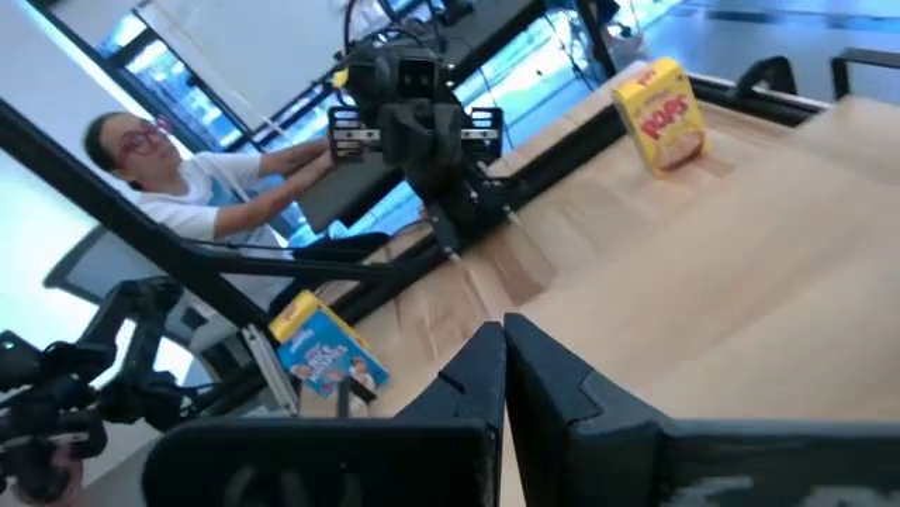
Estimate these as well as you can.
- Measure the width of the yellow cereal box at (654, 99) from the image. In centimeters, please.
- About 8.2 cm
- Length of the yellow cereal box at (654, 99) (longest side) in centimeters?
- About 12.2 cm
